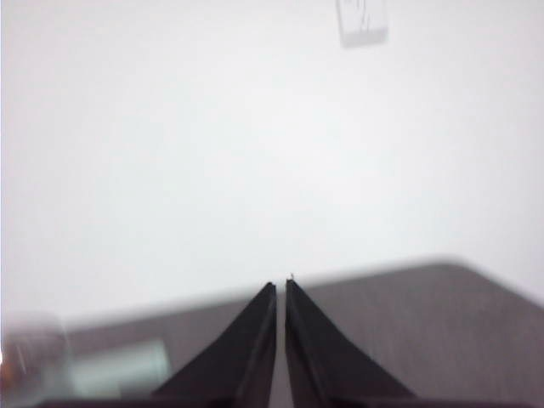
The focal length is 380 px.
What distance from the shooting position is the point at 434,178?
2.519ft

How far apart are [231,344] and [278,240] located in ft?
2.217

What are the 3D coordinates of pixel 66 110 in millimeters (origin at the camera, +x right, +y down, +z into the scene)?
(-372, -163, 675)

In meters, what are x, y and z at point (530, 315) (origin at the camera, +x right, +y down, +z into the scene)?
(0.367, 0.165, 0.560)

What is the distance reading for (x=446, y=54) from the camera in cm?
73.0

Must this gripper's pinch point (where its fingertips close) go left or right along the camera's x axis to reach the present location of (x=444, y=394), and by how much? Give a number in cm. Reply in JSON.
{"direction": "right", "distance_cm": 18.2}

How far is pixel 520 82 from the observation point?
75.4 cm

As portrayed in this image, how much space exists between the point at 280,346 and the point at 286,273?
21.8cm

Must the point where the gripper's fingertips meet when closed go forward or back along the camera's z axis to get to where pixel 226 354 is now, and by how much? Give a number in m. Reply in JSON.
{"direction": "back", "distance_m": 0.044}

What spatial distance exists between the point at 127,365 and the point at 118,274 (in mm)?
432

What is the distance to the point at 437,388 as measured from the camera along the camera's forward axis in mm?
437

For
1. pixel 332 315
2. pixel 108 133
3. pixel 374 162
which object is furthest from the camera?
pixel 374 162

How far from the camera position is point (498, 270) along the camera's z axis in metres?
0.823

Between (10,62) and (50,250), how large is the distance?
33.5 cm

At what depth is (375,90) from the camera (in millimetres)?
727

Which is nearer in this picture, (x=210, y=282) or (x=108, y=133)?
(x=108, y=133)

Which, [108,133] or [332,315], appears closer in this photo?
[332,315]

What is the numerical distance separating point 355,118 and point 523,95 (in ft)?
1.117

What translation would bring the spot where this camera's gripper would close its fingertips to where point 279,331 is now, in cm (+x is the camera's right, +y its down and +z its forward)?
(-0.1, 16.8, 46.2)

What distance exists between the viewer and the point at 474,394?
42.0 centimetres

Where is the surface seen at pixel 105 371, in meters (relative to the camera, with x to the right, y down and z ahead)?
(-0.153, 0.149, 0.340)

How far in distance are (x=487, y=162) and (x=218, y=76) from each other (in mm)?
553

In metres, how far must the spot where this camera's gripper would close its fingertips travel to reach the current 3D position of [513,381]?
0.440

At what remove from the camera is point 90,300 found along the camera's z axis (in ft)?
2.436

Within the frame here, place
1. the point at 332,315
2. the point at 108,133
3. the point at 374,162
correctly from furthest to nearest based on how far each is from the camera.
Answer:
the point at 374,162, the point at 108,133, the point at 332,315

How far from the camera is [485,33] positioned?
2.402 ft
